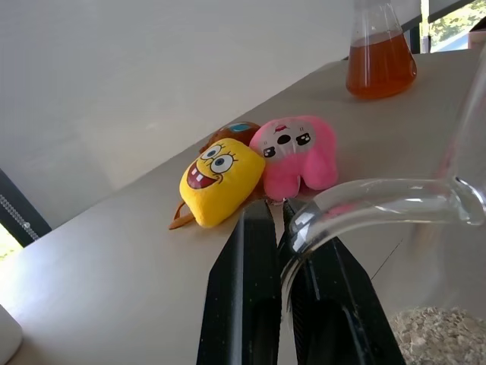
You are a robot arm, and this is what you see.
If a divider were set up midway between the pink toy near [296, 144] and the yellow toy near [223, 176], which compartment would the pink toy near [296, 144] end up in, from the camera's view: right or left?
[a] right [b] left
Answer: a
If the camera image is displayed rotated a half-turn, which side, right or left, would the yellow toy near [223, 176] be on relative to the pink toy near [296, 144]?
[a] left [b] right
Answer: b
